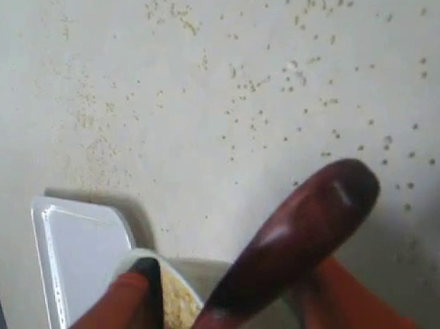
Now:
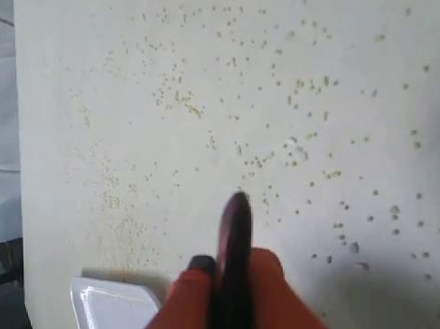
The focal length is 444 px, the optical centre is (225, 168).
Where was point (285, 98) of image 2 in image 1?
[293, 18]
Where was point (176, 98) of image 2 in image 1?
[171, 12]
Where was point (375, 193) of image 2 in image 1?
[370, 123]
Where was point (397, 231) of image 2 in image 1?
[385, 161]
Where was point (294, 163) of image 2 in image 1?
[291, 89]
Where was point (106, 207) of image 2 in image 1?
[78, 126]
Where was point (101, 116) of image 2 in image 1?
[83, 27]
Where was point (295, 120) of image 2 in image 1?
[299, 42]
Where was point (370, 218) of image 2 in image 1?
[361, 148]
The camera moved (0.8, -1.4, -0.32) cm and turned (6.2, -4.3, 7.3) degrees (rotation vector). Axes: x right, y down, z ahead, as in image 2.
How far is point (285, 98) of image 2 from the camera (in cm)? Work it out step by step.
Same point in image 1: (293, 18)
Lens distortion: small
Corrected for the turn = (293, 18) rotated by (-6.2, 4.3, -7.3) degrees = (308, 59)
Shift in y = 59 − 98 = -39 px
Pixels from centre = 59 − 168 = -109 px
Depth = (focal length × move down − pixels from centre × move ahead) / shift = (444 × (-1.4) − (-109) × (-0.32)) / (-39) = (-621.6 − 34.88) / (-39) = -656.48 / (-39) = 16.8 cm
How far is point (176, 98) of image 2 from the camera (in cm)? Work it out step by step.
Same point in image 1: (171, 12)
Lens distortion: small
Corrected for the turn = (171, 12) rotated by (-6.2, 4.3, -7.3) degrees = (190, 71)
Shift in y = 71 − 98 = -27 px
Pixels from centre = 71 − 168 = -97 px
Depth = (focal length × move down − pixels from centre × move ahead) / shift = (444 × (-1.4) − (-97) × (-0.32)) / (-27) = (-621.6 − 31.04) / (-27) = -652.64 / (-27) = 24.2 cm
